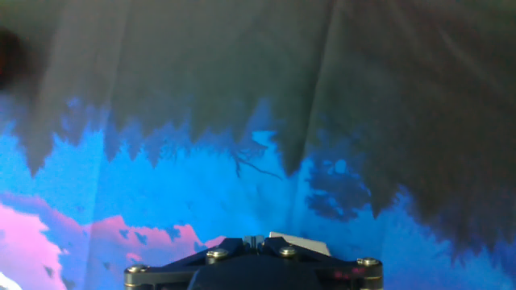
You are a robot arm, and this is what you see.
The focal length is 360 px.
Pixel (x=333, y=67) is 0 cm above the table.
